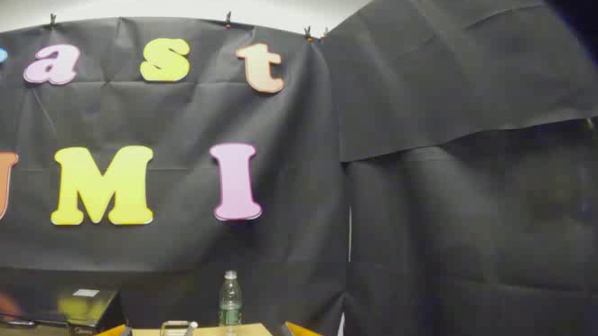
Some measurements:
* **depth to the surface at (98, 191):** 79.6 centimetres.
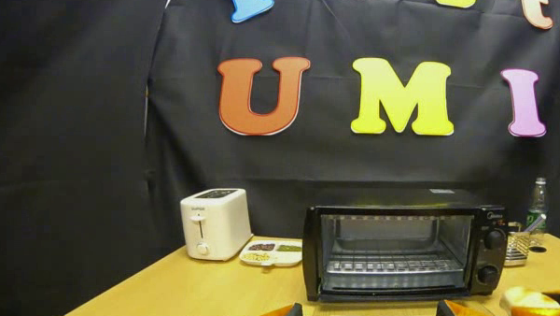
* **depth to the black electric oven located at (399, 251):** 56.2 centimetres.
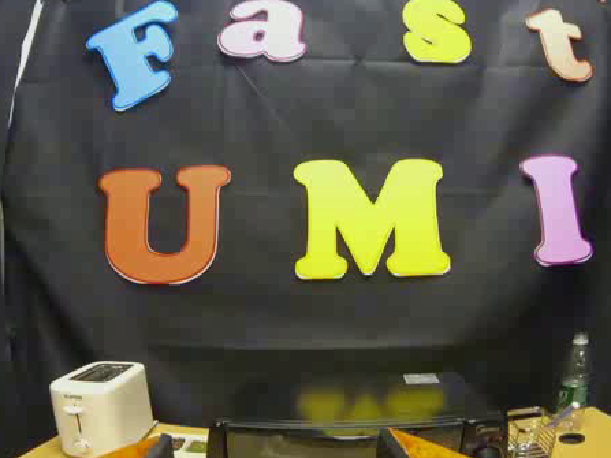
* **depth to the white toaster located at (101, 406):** 56.4 centimetres.
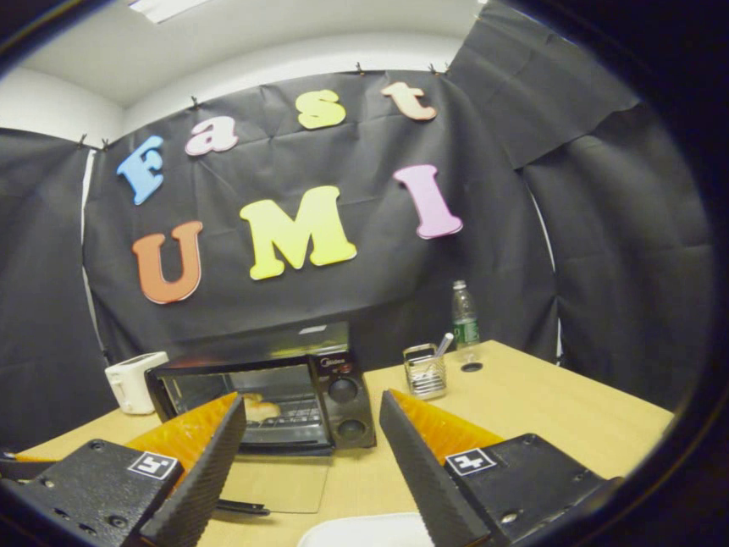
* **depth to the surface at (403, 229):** 89.3 centimetres.
